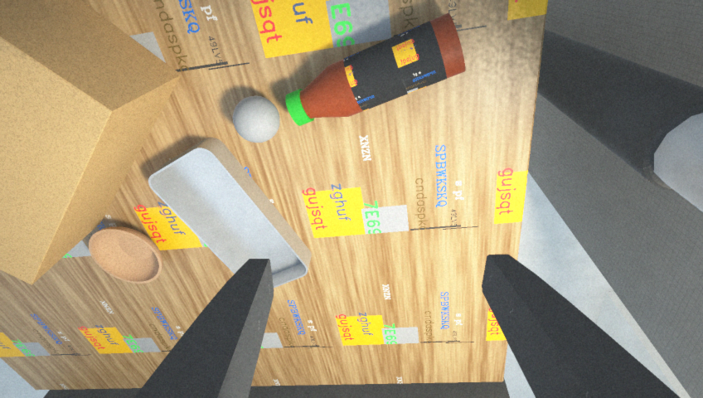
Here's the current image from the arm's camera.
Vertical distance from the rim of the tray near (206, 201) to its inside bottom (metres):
0.025
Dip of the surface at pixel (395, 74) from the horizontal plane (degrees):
2
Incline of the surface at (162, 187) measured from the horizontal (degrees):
90
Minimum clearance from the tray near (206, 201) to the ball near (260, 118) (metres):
0.037
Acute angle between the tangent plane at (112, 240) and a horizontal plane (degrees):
32
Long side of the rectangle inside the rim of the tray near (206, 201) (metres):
0.187
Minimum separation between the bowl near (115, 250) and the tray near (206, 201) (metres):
0.065
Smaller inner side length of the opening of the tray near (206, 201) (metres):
0.084
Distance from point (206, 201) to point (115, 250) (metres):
0.158
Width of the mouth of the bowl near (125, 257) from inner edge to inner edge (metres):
0.082
